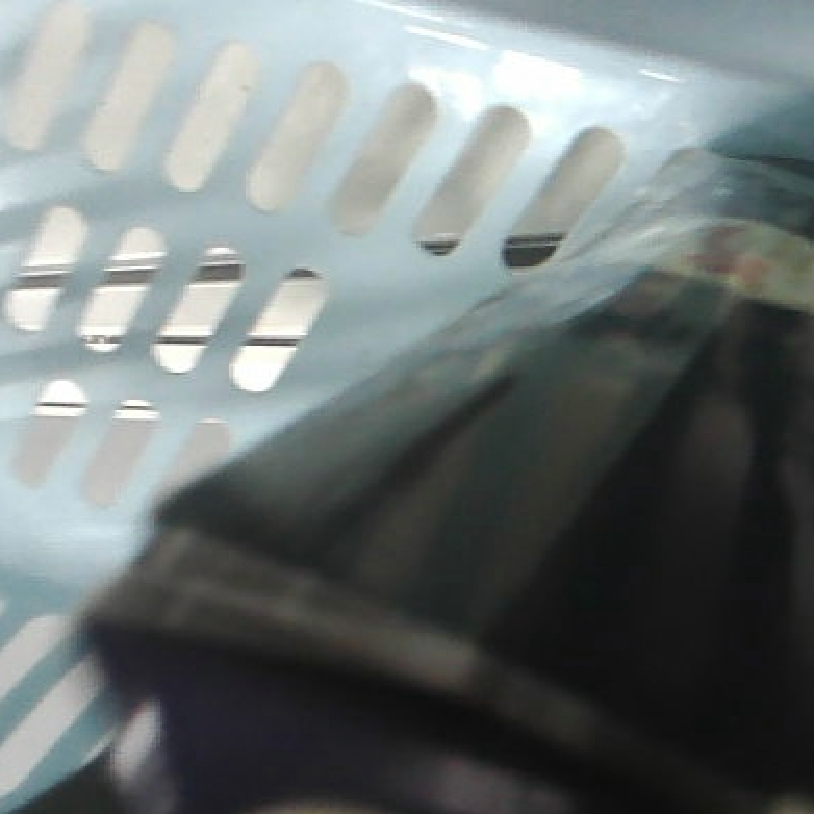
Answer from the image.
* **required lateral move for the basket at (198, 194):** left
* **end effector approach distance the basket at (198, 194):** 12.0 cm
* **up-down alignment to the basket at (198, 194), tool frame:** up 3.9 cm
